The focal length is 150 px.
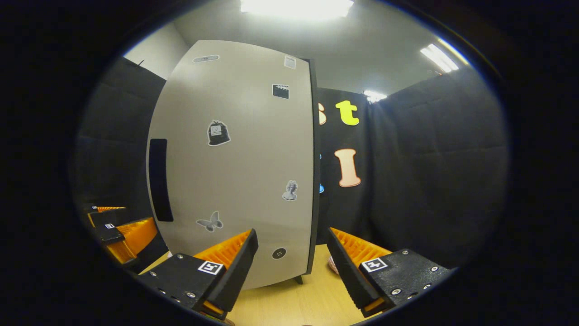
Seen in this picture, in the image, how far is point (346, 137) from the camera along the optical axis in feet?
3.328

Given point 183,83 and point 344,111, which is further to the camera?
point 344,111

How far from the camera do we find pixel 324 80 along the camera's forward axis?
123.3 centimetres

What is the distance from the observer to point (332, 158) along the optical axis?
95.8 centimetres

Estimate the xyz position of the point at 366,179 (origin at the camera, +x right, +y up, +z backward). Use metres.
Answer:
(0.549, -0.112, -0.934)

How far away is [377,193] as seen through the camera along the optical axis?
2.937 ft

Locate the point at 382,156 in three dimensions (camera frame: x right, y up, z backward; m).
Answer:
(0.697, 0.085, -0.940)

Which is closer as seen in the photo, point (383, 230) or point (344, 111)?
point (383, 230)

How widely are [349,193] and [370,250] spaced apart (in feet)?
2.932

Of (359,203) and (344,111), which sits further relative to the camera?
(344,111)

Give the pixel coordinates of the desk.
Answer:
[289,303]

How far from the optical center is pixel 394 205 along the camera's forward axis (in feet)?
2.490

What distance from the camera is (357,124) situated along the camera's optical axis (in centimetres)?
105.9

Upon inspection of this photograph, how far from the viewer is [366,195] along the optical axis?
90.9cm

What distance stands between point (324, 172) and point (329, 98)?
2.462ft

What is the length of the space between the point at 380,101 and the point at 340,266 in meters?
1.413

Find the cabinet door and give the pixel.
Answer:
(244,163)

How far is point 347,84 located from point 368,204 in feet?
4.275

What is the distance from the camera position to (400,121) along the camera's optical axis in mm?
801
